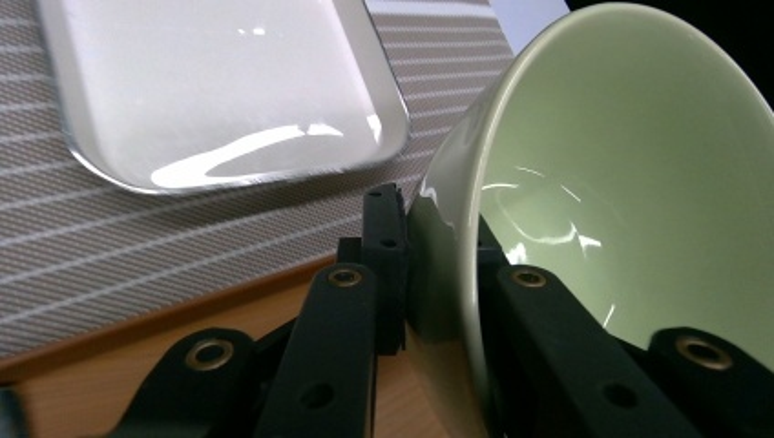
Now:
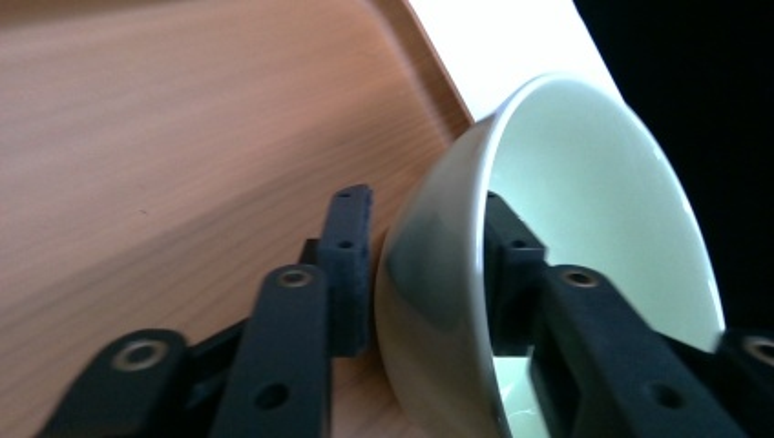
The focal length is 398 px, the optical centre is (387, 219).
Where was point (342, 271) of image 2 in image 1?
on the gripper
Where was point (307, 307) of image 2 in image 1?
on the gripper
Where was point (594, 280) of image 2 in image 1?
on the gripper
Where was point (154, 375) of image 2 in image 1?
on the gripper
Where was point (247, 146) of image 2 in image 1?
hidden
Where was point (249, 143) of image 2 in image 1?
hidden
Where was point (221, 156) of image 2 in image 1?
hidden
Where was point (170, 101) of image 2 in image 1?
hidden
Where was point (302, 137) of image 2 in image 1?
hidden
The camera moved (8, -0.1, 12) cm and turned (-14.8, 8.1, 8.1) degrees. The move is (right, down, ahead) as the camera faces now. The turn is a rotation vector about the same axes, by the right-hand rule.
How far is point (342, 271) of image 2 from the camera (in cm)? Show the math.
Same point in image 1: it moves with the camera, so can't triangulate
Estimated depth ≈ 7.6 cm
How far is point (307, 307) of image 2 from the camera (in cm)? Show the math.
Same point in image 1: it moves with the camera, so can't triangulate
Estimated depth ≈ 6.5 cm
